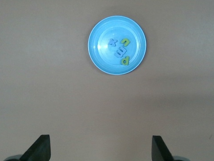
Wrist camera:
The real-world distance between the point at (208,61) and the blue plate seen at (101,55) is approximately 15.1 inches.
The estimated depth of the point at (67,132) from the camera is 26.3 inches.
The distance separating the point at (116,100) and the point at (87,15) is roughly 12.7 inches.
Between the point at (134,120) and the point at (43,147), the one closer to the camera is the point at (43,147).
